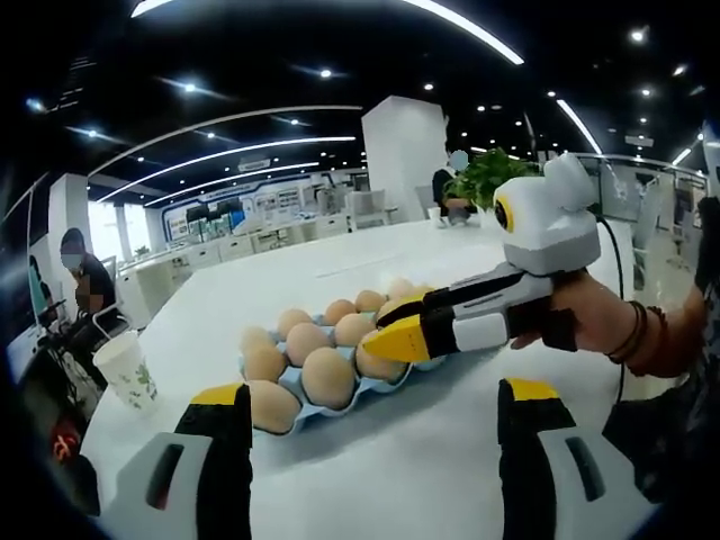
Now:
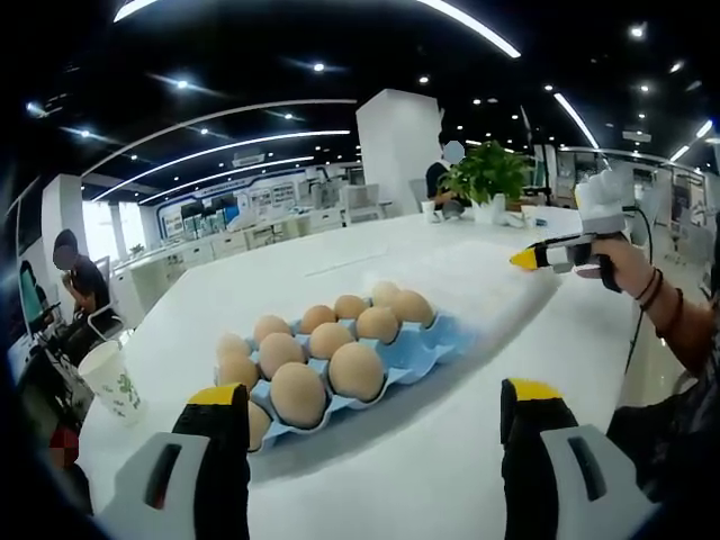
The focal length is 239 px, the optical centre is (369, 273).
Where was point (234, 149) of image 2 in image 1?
[240, 153]
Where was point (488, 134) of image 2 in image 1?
[492, 141]
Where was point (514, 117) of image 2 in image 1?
[518, 124]
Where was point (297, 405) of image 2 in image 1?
[328, 388]
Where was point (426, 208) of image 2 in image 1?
[433, 214]
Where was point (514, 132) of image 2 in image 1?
[518, 138]
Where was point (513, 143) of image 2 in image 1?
[517, 150]
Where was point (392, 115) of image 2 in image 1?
[397, 121]
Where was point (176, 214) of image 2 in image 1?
[181, 217]
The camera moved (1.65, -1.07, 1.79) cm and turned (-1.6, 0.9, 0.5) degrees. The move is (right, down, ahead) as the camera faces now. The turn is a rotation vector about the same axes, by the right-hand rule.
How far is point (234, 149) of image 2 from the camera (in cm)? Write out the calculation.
In image 1: (240, 153)
Lens distortion: too large to triangulate
Depth by eye: about 450.4 cm
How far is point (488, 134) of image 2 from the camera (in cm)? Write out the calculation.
In image 1: (492, 141)
Lens distortion: too large to triangulate
Depth by eye: about 451.6 cm
